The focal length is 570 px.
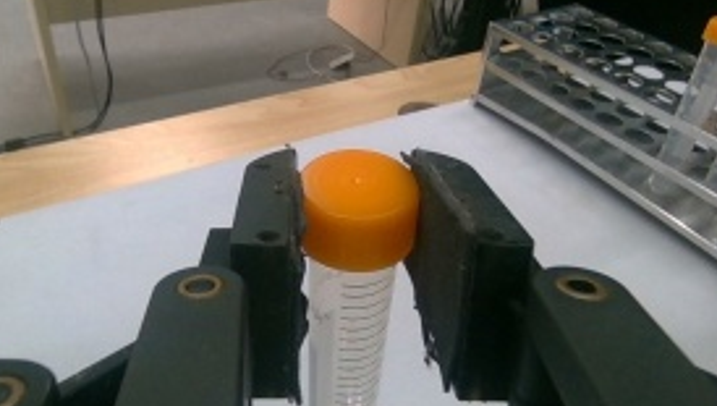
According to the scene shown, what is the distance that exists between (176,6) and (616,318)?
154.6 centimetres

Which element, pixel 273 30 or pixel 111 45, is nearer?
pixel 111 45

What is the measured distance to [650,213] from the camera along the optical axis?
0.402 metres

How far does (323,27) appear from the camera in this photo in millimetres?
2288

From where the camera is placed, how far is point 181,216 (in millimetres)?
344

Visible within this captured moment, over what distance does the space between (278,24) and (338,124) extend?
191.1cm

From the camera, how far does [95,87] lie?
162.2 cm

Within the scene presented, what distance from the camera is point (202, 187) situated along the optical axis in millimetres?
368

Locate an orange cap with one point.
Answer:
(359, 205)

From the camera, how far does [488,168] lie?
1.386 ft

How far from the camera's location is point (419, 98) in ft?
1.752

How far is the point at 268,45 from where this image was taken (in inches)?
82.73

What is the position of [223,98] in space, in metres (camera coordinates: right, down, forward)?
(-0.428, -0.331, 1.756)

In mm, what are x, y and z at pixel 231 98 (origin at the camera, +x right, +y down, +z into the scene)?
(-404, -332, 1762)

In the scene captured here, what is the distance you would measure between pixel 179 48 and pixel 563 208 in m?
1.867

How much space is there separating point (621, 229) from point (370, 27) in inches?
72.38

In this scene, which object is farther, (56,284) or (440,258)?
(56,284)

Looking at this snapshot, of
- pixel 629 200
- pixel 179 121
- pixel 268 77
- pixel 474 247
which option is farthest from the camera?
pixel 268 77
